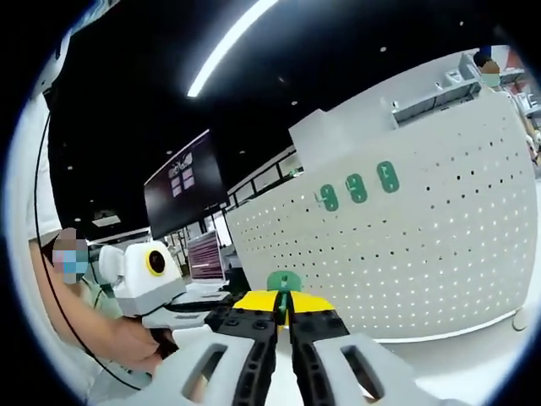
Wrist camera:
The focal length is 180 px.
Tell me whether the point at (165, 81) is closer to the camera than the point at (361, 171). Reply YES or NO.
NO.
Tell me whether the point at (208, 285) is closer to the camera than the point at (180, 102). Reply YES or NO.
YES.
Tell me whether the point at (220, 207) is closer to the camera than the point at (207, 90). Reply YES or NO.
YES.
What's the spatial distance between the point at (180, 102) and the point at (220, 207) in inches? Just the number.
80.3
